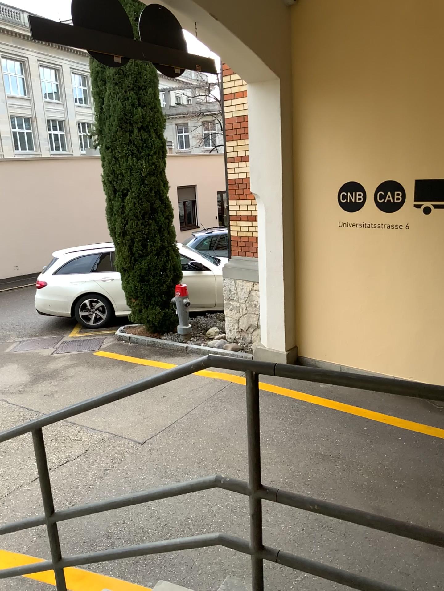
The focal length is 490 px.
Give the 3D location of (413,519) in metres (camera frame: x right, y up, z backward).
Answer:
(1.39, -1.67, -3.54)

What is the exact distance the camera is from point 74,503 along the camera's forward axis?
384 centimetres

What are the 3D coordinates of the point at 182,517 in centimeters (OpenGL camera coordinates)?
(-27, -162, -347)

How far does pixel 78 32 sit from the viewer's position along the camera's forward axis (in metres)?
3.50

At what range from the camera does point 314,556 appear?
10.1 feet

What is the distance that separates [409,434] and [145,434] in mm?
2456

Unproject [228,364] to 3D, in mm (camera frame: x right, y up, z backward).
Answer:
(26, -245, -1584)

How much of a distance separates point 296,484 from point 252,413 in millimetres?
2571

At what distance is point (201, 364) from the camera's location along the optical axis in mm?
1697

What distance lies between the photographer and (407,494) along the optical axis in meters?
3.69

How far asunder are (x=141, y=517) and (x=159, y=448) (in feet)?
3.00

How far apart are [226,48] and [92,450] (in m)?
3.99

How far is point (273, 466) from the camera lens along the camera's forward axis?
409cm

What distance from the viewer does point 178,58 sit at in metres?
4.28

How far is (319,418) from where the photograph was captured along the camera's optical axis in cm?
486

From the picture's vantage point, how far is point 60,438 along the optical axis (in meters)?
4.82

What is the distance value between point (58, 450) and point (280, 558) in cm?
347

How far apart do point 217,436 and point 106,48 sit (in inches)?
134
